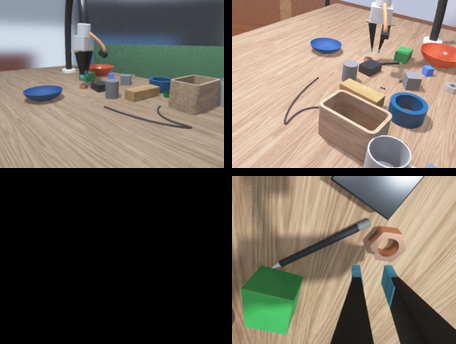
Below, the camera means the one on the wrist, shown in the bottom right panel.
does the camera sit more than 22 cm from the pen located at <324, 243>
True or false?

false

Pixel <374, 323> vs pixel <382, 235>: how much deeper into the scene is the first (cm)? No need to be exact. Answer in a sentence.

It's 11 cm farther away.

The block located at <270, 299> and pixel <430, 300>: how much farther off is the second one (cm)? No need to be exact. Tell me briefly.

Just about 6 cm.

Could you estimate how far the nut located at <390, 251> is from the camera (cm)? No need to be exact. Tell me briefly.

Somewhere near 15 cm.

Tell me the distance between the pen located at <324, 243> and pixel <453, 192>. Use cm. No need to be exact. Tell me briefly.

Roughly 13 cm.

